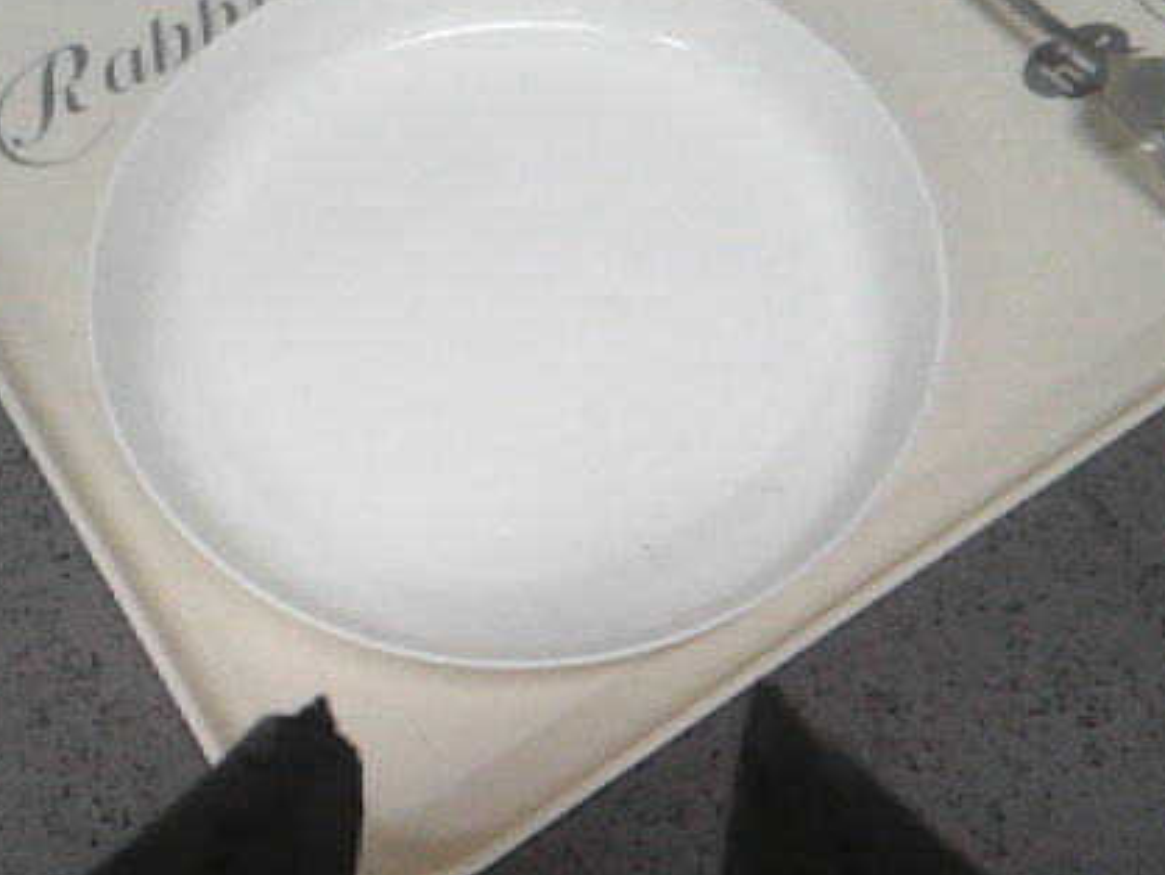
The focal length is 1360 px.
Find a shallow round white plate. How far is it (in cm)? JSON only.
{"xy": [522, 271], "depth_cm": 31.7}
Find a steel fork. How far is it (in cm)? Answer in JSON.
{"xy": [1160, 104], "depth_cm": 33.2}
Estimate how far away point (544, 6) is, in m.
0.341
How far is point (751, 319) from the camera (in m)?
0.312
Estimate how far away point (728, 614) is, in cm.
27.2
